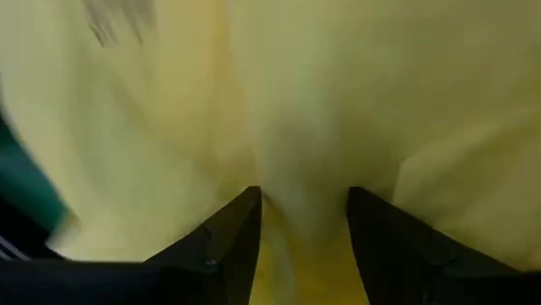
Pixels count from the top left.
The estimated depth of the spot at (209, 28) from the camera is 10.9 centimetres.
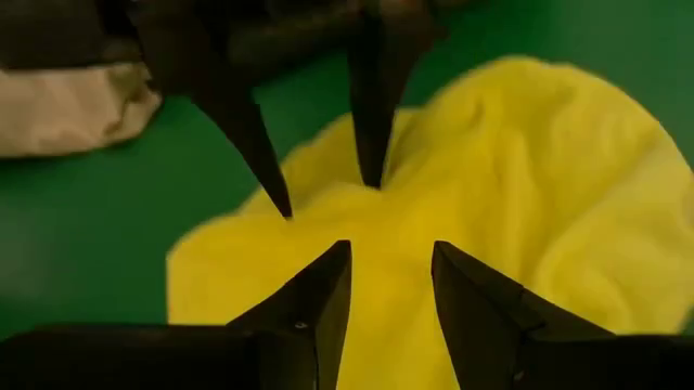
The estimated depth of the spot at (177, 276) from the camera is 19.4 centimetres.
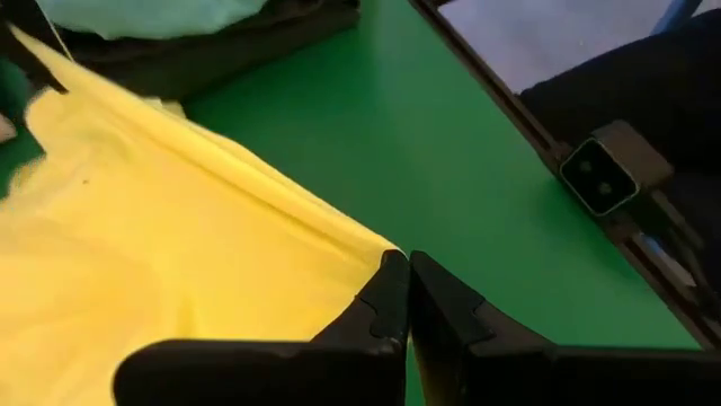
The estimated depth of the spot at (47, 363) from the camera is 22.2 centimetres.
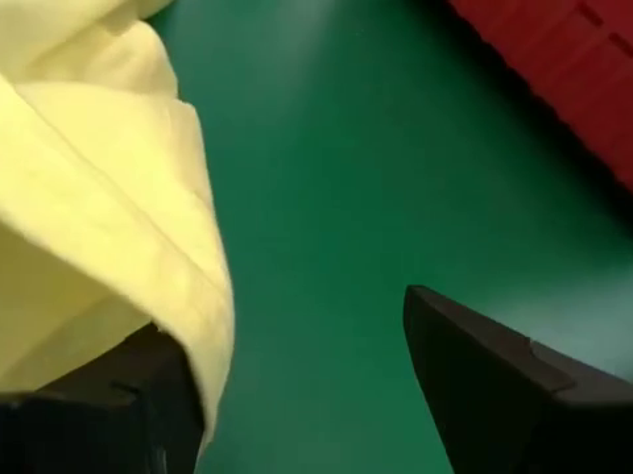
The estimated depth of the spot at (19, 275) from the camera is 13.3 centimetres.
